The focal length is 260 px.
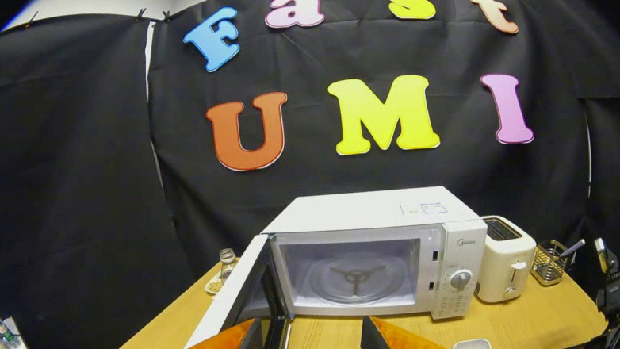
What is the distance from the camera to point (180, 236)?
88.2cm

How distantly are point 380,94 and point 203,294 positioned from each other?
86.1 cm

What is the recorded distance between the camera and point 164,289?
2.551ft

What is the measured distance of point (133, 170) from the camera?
772 millimetres

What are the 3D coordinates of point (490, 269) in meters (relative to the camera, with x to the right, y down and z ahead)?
(0.358, 0.196, 0.373)

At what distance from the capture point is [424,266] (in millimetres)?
383

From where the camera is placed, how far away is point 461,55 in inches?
26.87

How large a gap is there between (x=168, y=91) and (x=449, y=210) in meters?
1.029

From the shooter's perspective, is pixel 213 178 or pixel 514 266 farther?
pixel 213 178

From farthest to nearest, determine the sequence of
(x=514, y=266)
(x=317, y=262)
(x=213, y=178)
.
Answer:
1. (x=213, y=178)
2. (x=317, y=262)
3. (x=514, y=266)

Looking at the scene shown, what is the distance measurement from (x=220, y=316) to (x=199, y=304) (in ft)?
1.414

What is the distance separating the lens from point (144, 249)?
756 mm

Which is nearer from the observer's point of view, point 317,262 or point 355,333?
point 355,333

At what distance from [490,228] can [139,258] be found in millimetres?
1106

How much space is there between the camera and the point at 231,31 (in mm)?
798

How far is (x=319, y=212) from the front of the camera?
19.79 inches

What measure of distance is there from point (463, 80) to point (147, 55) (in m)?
1.246

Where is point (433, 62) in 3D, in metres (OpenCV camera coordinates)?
(0.406, -0.453, 0.715)

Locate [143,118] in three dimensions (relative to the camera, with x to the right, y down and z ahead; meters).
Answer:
(-0.640, -0.274, 0.817)

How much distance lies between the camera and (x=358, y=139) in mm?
786

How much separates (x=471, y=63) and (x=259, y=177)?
87.0 cm

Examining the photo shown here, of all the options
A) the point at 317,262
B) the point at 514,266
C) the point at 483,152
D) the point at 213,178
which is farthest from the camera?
the point at 213,178

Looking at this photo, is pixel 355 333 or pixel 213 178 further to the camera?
pixel 213 178
